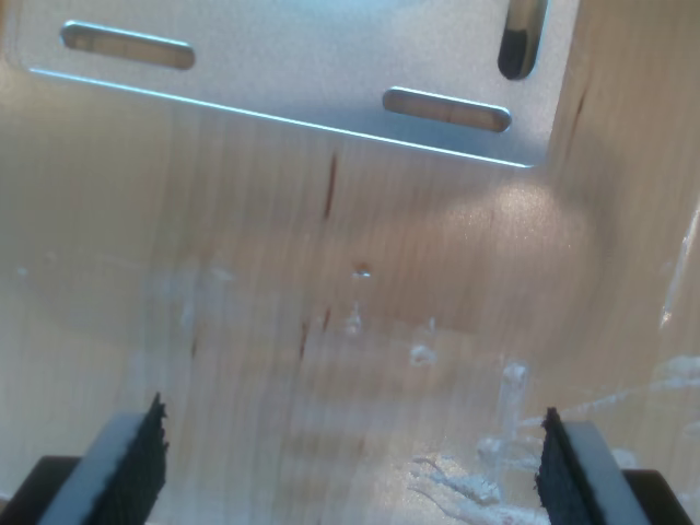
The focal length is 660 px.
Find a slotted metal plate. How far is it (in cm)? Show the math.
Pixel: (310, 62)
Opposite edges: (96, 82), (561, 82)
Size in pixels = 561 − 96 = 465 px
Real size ≈ 10.9 cm
Depth = focal length × real size ÷ size in pixels = 660 × 10.9 ÷ 465 = 15.5 cm
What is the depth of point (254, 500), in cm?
17.3
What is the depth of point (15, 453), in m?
0.17
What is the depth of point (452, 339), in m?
0.17
